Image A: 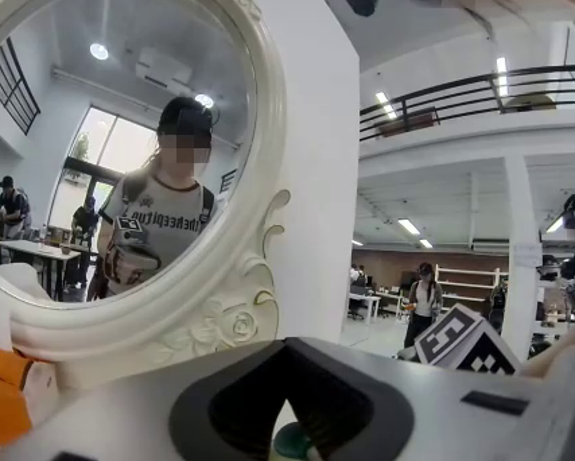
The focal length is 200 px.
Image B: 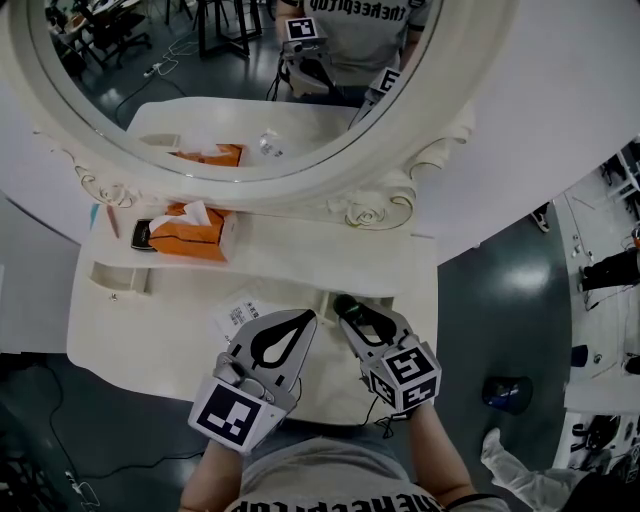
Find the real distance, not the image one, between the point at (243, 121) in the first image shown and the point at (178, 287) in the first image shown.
roughly 10.4 inches

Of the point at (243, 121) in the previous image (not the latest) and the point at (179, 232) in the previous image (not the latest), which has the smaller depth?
The nearer one is the point at (179, 232) in the previous image (not the latest).

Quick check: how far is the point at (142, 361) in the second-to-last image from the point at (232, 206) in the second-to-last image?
approx 9.4 inches

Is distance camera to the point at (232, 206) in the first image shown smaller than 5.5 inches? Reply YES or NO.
NO.

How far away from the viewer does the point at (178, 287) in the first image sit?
8.5 inches, roughly.

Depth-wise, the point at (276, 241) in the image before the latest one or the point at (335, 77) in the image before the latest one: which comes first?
That's the point at (276, 241) in the image before the latest one.

